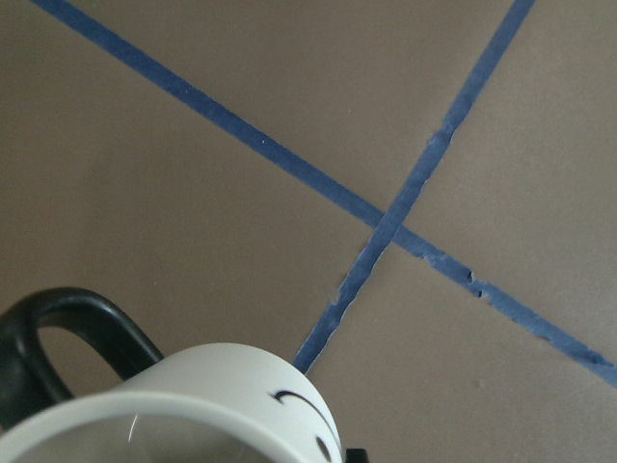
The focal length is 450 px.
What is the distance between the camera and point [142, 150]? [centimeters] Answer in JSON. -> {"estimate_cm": 21.8}
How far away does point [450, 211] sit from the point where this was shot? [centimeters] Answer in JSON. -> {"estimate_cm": 23.0}
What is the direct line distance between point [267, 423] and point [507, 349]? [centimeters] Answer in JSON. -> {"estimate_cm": 17.2}
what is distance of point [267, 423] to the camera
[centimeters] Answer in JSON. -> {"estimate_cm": 9.6}
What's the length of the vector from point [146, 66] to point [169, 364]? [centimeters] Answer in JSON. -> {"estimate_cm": 16.0}
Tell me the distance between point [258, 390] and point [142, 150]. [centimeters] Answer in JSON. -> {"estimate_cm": 14.6}
